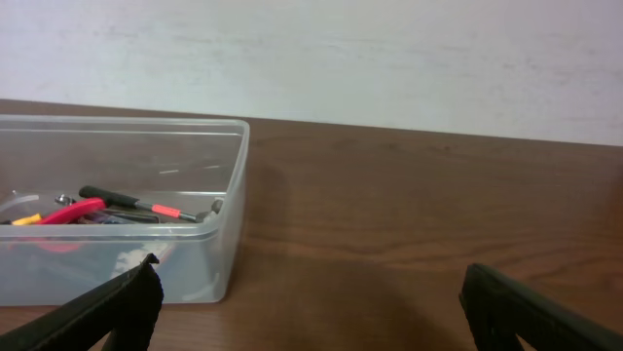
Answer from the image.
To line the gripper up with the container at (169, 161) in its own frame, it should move 0.166 m left and 0.070 m down.
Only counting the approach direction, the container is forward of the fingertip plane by 0.272 m.
